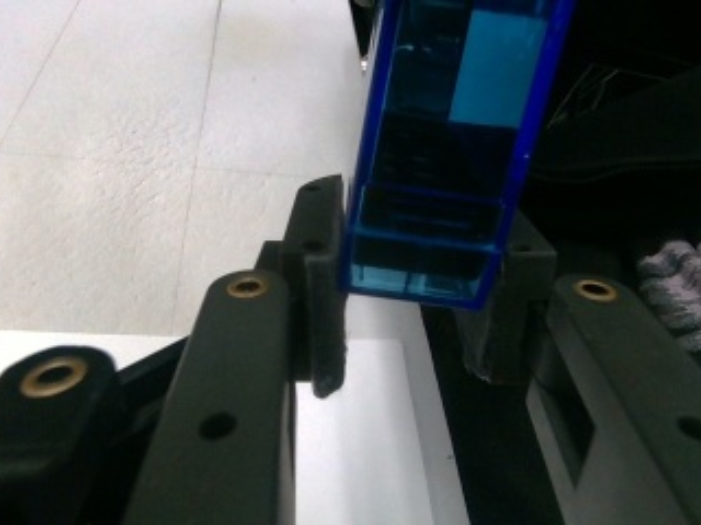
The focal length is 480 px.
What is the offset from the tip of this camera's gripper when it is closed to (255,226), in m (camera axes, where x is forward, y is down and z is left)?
(0.126, -0.013, 0.054)

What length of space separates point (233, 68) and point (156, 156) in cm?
10.1

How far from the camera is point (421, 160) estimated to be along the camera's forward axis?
7.8 centimetres

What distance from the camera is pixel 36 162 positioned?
232 mm

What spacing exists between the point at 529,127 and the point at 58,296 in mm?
189

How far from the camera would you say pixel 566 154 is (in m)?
0.303

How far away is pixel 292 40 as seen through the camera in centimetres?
35.8

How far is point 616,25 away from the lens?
12.48 inches

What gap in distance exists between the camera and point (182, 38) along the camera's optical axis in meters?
0.328

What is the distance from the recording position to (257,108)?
0.967 ft

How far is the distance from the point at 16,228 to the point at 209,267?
8.3cm

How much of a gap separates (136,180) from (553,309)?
0.711 feet

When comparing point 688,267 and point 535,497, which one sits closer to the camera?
point 535,497

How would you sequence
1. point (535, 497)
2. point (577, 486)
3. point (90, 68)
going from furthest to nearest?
1. point (90, 68)
2. point (535, 497)
3. point (577, 486)

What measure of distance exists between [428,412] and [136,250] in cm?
14.3

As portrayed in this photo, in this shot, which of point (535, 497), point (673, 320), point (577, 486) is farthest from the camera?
point (673, 320)

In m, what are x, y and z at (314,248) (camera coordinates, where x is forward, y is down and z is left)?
(0.088, -0.003, 0.007)

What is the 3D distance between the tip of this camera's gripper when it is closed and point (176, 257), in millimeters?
136

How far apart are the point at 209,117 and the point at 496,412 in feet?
0.735

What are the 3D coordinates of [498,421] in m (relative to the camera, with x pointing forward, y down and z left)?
(0.217, 0.073, -0.068)

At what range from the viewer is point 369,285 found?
8.9 cm

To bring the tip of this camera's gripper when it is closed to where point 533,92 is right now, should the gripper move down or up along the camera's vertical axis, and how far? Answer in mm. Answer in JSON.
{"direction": "up", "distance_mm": 22}

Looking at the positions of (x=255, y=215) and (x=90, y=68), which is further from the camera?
(x=90, y=68)

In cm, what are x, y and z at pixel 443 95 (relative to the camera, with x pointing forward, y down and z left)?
(7.3, -2.6, -1.4)

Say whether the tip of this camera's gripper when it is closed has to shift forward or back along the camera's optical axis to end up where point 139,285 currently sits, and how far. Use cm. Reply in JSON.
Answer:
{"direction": "forward", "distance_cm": 9.4}

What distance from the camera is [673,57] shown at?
1.056ft
